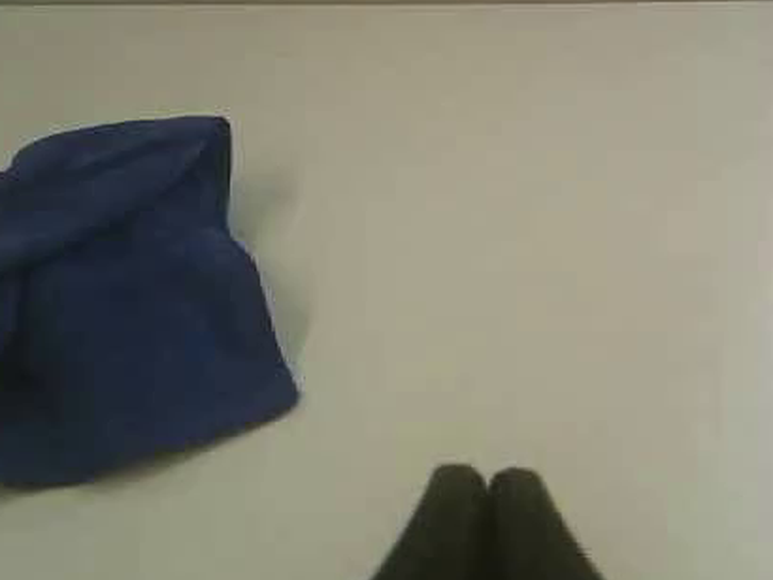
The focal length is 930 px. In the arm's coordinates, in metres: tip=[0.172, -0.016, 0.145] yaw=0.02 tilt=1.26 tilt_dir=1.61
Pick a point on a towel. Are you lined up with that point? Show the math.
Towel: at (61, 304)
Going straight down, the gripper lands: below the picture
Gap right in the picture: about -0.164 m
Gap up in the picture: about 0.201 m
Picture right, in the arm's axes = (cos(yaw), sin(yaw)) = (cos(0.02), sin(0.02)) = (1.000, 0.020)
Picture up, in the arm's axes = (-sin(yaw), cos(yaw)) = (-0.020, 1.000)
Move = gap right * picture right + gap up * picture up = -0.164 * (1.000, 0.020) + 0.201 * (-0.020, 1.000) = (-0.168, 0.198) m
New position = tip + move = (0.172, -0.016) + (-0.168, 0.198) = (0.004, 0.182) m
Length of the move = sqrt((-0.168)^2 + 0.198^2) = 0.260 m
Lined up (within 0.02 m)? 0.260 >= 0.02, so no
